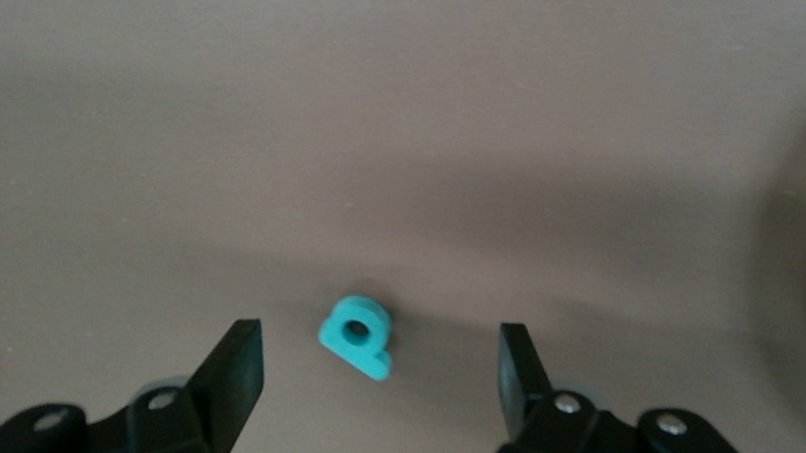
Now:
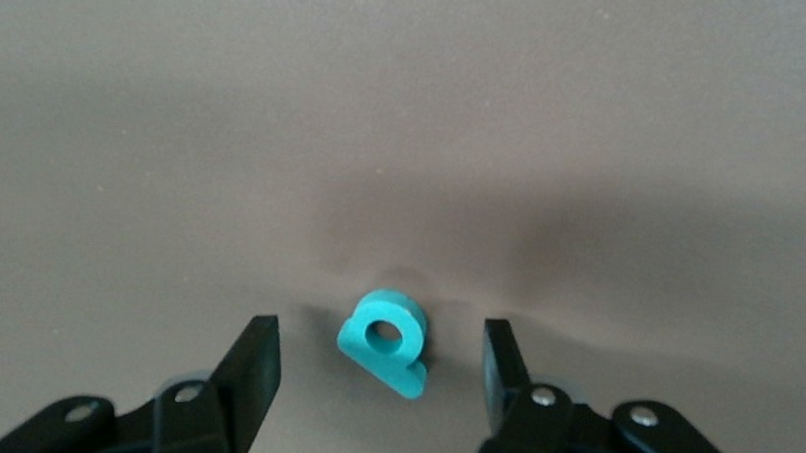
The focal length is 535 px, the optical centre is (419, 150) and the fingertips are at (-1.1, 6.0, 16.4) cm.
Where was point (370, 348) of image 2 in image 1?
[345, 341]
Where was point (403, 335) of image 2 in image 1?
[372, 332]
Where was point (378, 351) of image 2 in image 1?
[352, 344]
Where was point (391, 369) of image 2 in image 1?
[363, 358]
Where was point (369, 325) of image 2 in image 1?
[346, 323]
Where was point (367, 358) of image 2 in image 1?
[342, 349]
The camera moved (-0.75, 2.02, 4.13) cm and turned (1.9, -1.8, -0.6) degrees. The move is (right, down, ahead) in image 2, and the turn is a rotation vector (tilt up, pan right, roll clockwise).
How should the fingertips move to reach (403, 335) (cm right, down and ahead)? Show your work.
Match in image 1: (372, 332)
Lens distortion: small, but the point shifts too little to triangulate reliably
Estimated depth ≈ 16.2 cm
Right of the camera = (x - centre x) × depth / focal length = (403 - 419) × 16.2 / 535 = -0.5 cm
Down from the camera = (y - centre y) × depth / focal length = (335 - 150) × 16.2 / 535 = 5.6 cm
From the fingertips = (right, down, depth) - fingertips = (-0.5, 5.6, 16.2) - (-1.1, 6.0, 16.4) = (0.6, -0.4, -0.2) cm
Between the fingers? yes
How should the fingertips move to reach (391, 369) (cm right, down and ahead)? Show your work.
Match in image 1: (363, 358)
Lens distortion: small
Without the rotation = (363, 358) rotated by (-1.9, 1.8, 0.6) degrees = (377, 378)
Parallax in x = 377 - 391 = -14 px
Pixels from centre = 377 - 419 = -42 px
Depth = (focal length × move right - pixels from centre × move ahead) / parallax = (535 × (-0.75) - (-42) × 4.13) / (-14) = (-401.25 - (-173.46)) / (-14) = -227.79 / (-14) = 16.3 cm
Right of the camera = (x - centre x) × depth / focal length = (391 - 419) × 16.3 / 535 = -0.9 cm
Down from the camera = (y - centre y) × depth / focal length = (369 - 150) × 16.3 / 535 = 6.7 cm
From the fingertips = (right, down, depth) - fingertips = (-0.9, 6.7, 16.3) - (-1.1, 6.0, 16.4) = (0.2, 0.7, -0.1) cm
Between the fingers? yes
